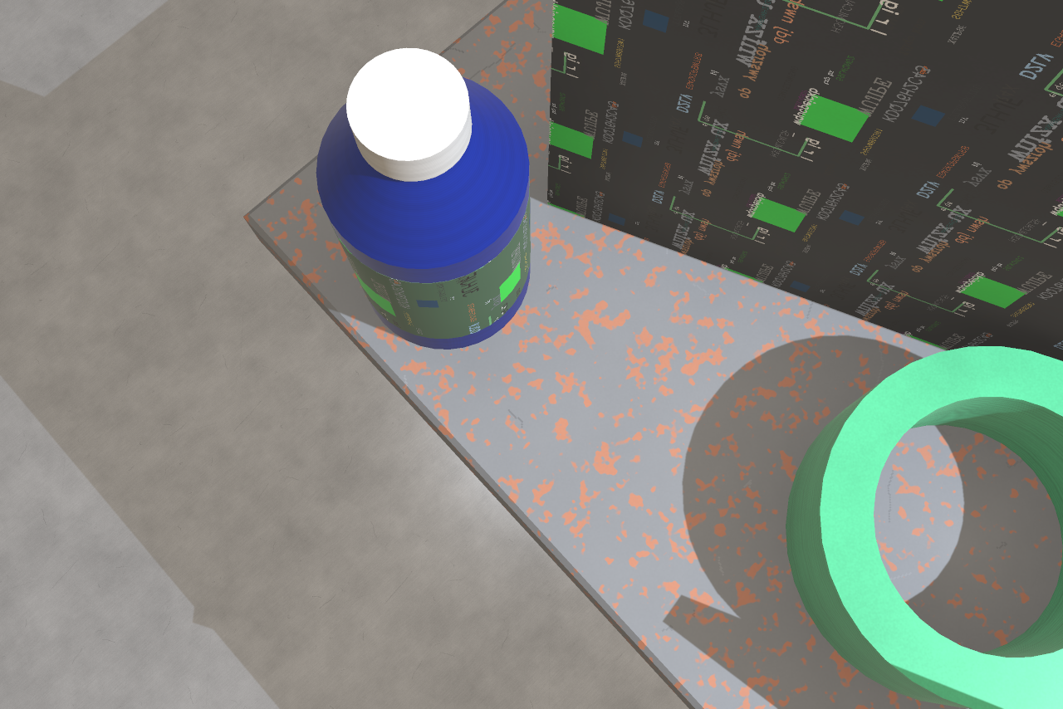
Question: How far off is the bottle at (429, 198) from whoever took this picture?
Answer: 30.0 cm

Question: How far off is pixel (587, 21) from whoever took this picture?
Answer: 28.6 cm

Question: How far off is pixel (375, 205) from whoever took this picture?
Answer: 30.4 cm

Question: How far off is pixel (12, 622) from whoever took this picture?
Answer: 102.5 cm

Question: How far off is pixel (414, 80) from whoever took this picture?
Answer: 28.6 cm

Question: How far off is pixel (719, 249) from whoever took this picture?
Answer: 39.4 cm

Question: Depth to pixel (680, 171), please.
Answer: 34.7 cm

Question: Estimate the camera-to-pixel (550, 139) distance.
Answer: 36.1 cm

